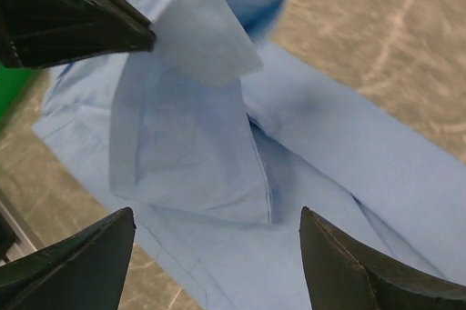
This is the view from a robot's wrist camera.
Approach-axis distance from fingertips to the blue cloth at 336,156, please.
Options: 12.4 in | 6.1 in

6.1 in

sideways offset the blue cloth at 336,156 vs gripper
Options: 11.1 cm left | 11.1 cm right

11.1 cm right

